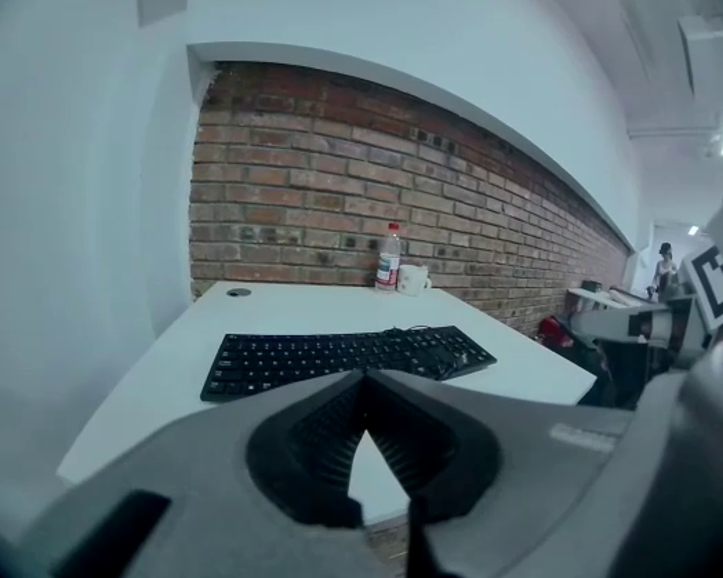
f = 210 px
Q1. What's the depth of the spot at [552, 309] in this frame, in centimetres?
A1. 121.9

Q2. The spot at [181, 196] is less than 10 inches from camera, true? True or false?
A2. false

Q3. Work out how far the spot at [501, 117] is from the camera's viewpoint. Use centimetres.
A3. 51.2

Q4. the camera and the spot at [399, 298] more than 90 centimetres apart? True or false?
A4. false

